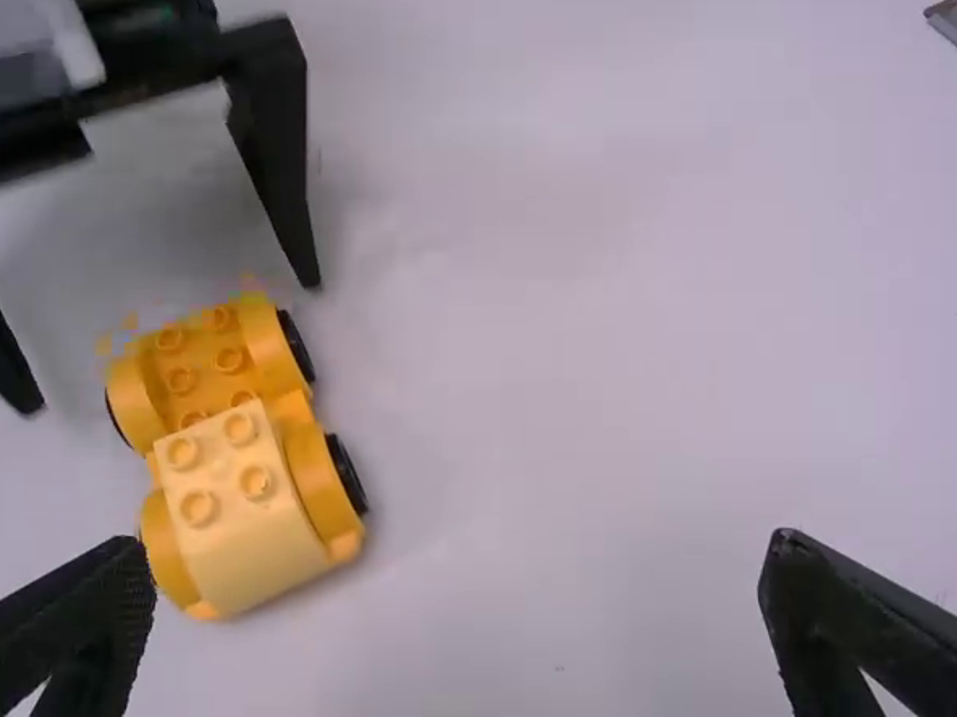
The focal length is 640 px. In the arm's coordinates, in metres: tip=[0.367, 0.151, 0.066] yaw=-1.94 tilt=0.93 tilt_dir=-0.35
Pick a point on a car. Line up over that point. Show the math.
Car: pixel (246, 509)
Spot straight below the gripper: (465, 617)
Offset right in the image ≈ -0.057 m
Offset up in the image ≈ 0.024 m
Image right, in the arm's axes = (cos(yaw), sin(yaw)) = (cos(-1.94), sin(-1.94)) = (-0.361, -0.933)
Image up, in the arm's axes = (-sin(yaw), cos(yaw)) = (0.933, -0.361)
Move = offset right * image right + offset up * image up = -0.057 * (-0.361, -0.933) + 0.024 * (0.933, -0.361) = (0.043, 0.045) m
New position = tip + move = (0.367, 0.151) + (0.043, 0.045) = (0.410, 0.196) m
Length of the move = sqrt(0.043^2 + 0.045^2) = 0.062 m
Lined up already (within 0.02 m)? 0.062 >= 0.02, so no
